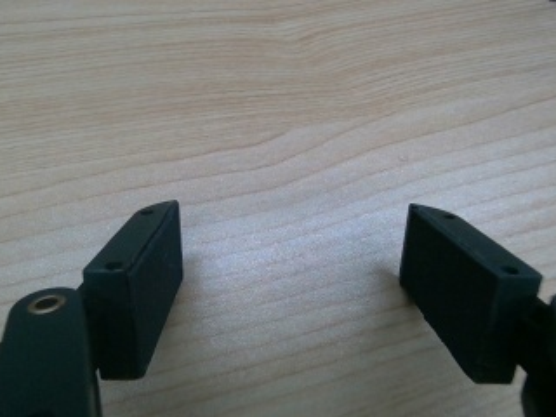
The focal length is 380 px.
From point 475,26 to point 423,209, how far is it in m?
0.127

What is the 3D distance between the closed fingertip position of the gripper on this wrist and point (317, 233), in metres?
0.009

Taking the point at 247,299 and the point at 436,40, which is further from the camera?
the point at 436,40

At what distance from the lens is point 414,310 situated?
10.7 centimetres

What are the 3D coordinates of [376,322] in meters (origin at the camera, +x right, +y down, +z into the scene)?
(0.027, 0.031, 0.105)

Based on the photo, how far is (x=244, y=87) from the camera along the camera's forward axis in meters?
0.145

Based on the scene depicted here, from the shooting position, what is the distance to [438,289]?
0.082 metres

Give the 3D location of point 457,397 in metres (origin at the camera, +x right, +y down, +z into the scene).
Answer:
(0.045, 0.047, 0.097)

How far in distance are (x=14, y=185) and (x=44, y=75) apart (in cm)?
5.1

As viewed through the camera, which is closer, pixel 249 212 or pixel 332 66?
pixel 249 212

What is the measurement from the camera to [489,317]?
68 millimetres

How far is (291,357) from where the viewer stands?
0.324 ft

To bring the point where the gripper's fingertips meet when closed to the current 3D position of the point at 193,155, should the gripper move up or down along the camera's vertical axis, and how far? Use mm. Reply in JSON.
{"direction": "up", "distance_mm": 26}

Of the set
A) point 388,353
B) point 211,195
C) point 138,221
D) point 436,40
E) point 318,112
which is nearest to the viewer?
point 138,221

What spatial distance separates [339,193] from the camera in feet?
0.408

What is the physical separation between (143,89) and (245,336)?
0.328 ft

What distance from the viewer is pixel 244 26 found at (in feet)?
0.537

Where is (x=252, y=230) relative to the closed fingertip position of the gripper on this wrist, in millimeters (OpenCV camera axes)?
(-11, -1, 2)

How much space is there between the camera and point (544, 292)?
113mm

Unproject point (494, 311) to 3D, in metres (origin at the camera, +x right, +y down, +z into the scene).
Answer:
(0.037, 0.018, 0.067)

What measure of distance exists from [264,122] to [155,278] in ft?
0.263

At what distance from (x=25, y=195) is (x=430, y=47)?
0.166 metres

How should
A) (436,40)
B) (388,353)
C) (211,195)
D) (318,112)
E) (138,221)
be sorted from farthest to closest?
(436,40), (318,112), (211,195), (388,353), (138,221)

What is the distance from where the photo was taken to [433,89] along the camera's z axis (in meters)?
0.150

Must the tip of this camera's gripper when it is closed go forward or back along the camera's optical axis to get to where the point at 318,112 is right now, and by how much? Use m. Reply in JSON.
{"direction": "forward", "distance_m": 0.027}

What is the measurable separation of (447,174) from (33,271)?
134 millimetres

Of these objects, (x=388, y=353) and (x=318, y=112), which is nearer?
(x=388, y=353)
